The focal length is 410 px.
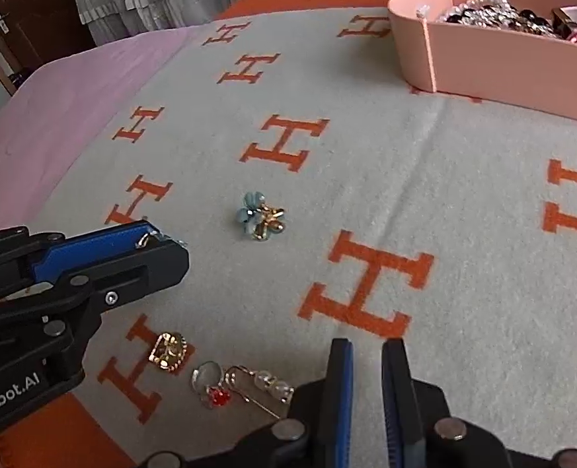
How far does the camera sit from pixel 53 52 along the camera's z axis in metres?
2.599

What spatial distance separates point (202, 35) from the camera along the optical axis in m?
0.432

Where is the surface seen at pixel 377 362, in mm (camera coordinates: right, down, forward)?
(32, 47, 142)

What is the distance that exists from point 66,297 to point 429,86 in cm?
21.4

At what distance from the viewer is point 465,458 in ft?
0.196

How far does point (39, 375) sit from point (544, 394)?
0.509ft

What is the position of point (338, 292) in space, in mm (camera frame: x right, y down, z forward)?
(20, 24, 166)

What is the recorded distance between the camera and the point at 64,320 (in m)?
0.108

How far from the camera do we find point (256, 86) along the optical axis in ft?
0.979

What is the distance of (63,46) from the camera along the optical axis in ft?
8.635

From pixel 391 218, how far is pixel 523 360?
8.5 centimetres

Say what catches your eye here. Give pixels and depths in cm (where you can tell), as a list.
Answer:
- red-stone ring (210, 385)
- pearl pin (265, 385): 14.9 cm
- blanket ahead (485, 274): 14.4 cm
- gold brooch (169, 352): 18.1 cm

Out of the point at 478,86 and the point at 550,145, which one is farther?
the point at 478,86

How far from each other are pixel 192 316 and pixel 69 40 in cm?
341.9

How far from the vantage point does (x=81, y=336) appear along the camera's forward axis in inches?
4.28

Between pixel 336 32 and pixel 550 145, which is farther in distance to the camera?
pixel 336 32

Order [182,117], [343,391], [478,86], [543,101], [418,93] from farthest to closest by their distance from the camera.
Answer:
1. [182,117]
2. [418,93]
3. [478,86]
4. [543,101]
5. [343,391]

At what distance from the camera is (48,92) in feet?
3.684
